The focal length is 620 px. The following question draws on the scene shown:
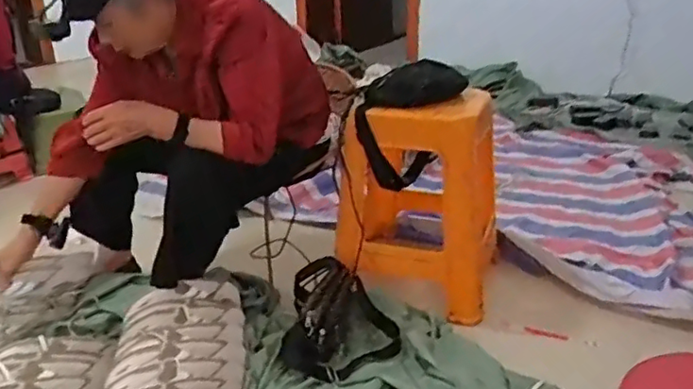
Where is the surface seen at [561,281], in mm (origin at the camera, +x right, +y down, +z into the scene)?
(507, 206, 1473)

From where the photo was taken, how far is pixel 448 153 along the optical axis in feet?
4.25

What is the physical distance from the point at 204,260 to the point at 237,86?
1.192 ft

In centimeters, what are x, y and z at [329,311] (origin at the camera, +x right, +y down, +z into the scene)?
(-3.4, 22.6, 121.1)

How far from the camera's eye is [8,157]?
2061mm

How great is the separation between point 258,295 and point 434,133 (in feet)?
1.76

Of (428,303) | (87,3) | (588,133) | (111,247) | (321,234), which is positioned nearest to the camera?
(87,3)

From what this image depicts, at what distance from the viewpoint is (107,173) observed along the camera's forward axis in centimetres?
133.7

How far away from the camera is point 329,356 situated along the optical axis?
1.22 meters

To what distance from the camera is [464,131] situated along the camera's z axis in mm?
1227

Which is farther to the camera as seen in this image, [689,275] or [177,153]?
[689,275]

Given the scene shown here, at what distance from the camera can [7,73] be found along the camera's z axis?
2.05 meters

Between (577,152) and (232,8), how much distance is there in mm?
1504

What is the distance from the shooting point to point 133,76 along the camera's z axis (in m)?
1.27

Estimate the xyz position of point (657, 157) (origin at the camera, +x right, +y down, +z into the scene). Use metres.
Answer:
(0.968, -0.116, 1.942)

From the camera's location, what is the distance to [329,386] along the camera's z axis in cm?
118.1

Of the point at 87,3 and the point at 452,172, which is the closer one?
the point at 87,3

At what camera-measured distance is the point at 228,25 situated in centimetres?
122.0

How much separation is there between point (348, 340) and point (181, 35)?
712 mm

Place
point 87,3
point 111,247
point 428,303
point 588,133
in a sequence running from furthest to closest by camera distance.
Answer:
point 588,133
point 111,247
point 428,303
point 87,3

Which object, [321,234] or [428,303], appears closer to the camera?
[428,303]

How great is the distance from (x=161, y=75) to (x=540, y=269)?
979mm

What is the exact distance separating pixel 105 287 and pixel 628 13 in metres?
2.34
